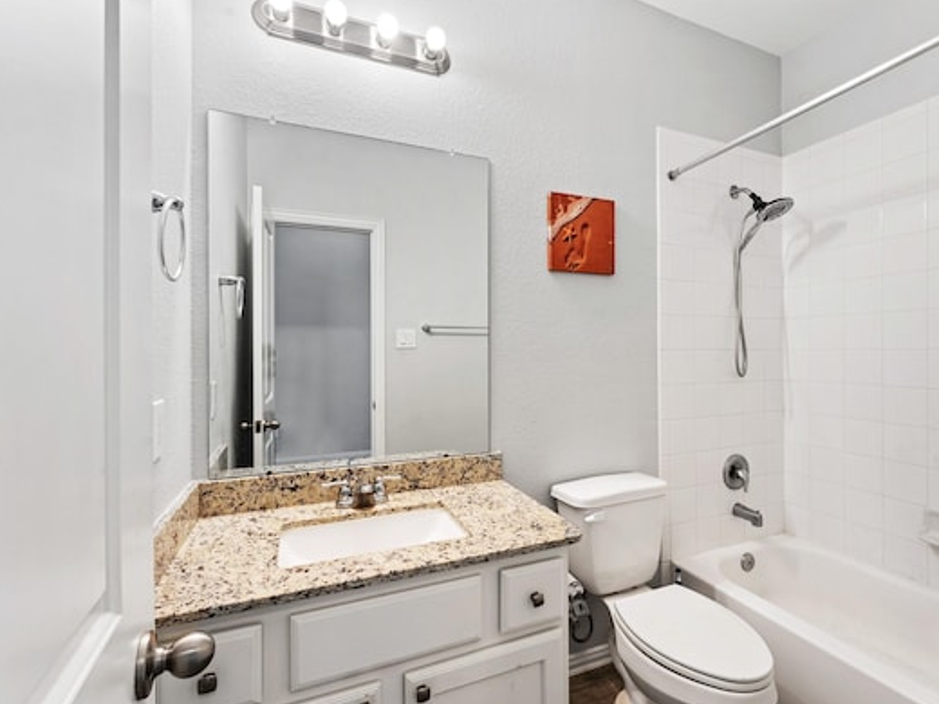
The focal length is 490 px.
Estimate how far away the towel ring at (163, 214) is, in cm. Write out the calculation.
Opposite edges: (167, 195), (173, 282)
True span ≈ 18.2 cm
Apparent span = √((173 - 167)² + (282 - 195)²) = 87 px
Depth = focal length × true span / apparent span = 490 × 18.2 / 87 = 102.5 cm
